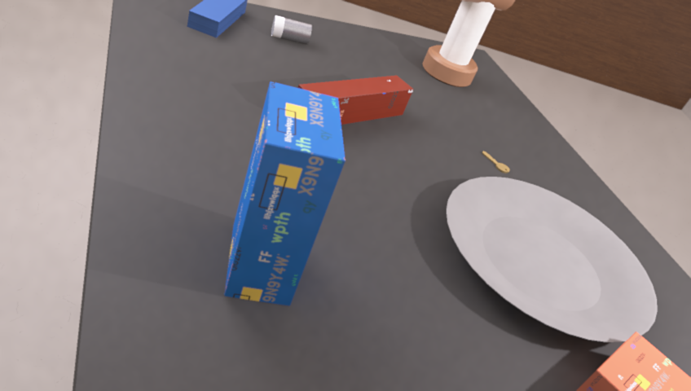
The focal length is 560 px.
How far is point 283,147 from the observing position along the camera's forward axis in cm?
39.2

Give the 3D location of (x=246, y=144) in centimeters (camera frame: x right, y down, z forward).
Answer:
(-11.8, -6.1, 66.9)

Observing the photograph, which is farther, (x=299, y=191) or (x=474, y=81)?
(x=474, y=81)

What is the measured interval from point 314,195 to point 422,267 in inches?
8.57

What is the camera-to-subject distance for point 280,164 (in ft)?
1.317

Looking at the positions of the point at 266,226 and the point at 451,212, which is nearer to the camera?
the point at 266,226

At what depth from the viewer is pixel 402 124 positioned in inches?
32.65

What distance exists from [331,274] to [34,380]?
0.913 m

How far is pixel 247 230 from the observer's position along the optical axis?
1.439ft

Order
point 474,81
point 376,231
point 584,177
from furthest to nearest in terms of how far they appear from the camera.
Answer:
point 474,81, point 584,177, point 376,231

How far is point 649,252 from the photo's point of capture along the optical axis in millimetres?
764

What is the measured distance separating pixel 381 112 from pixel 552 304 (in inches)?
14.10

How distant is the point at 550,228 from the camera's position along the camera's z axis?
72.5 cm

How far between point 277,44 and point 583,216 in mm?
532

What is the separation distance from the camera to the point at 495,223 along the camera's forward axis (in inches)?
27.39

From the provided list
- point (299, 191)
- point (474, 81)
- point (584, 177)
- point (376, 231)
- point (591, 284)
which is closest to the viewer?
point (299, 191)

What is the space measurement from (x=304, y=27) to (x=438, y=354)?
0.605 meters

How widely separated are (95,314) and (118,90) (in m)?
0.335

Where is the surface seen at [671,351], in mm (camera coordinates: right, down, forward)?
(359, 172, 616)

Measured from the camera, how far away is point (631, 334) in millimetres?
579

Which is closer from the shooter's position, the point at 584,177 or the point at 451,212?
the point at 451,212

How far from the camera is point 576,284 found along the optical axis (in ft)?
2.132

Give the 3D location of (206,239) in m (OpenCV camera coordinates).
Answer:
(-0.132, 0.041, 0.532)
